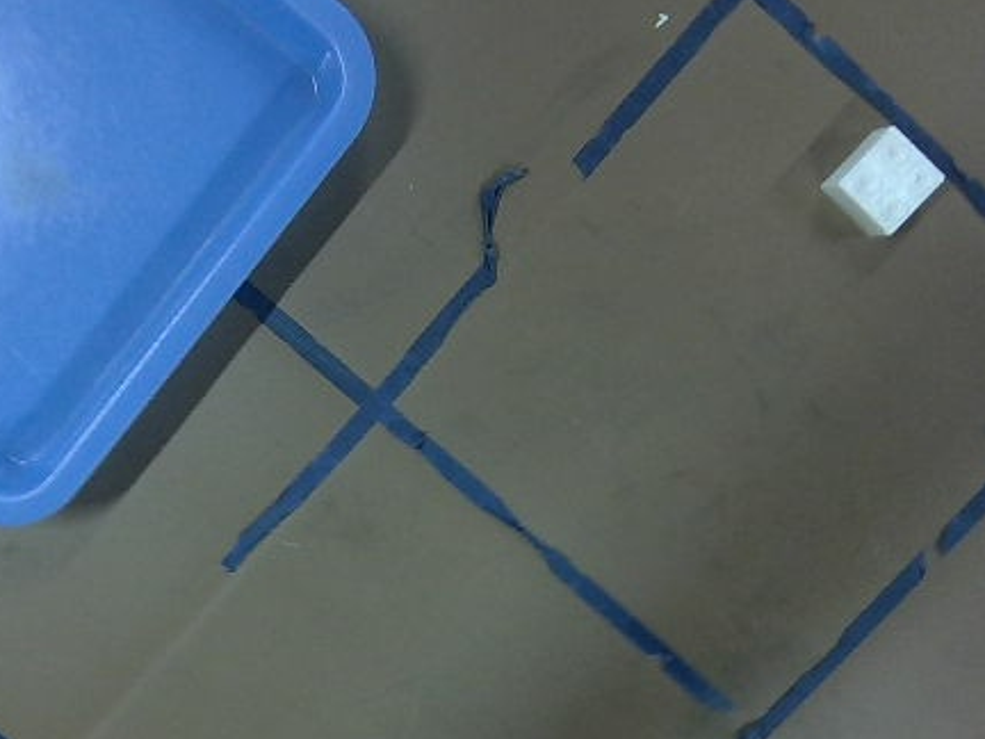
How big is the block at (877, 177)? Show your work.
Actual size ≈ 3.6 cm
Edges: (852, 152), (914, 214)
Size in pixels = √((914 − 852)² + (214 − 152)²) = 88 px
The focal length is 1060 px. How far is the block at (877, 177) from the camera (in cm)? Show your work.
Depth = focal length × actual size ÷ size in pixels = 1060 × 3.6 ÷ 88 = 43.4 cm
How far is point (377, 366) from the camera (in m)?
0.474
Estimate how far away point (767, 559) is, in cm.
48.5
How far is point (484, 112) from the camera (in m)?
0.455
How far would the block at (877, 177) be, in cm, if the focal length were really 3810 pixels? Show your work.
Depth = focal length × actual size ÷ size in pixels = 3810 × 3.6 ÷ 88 = 155.9 cm
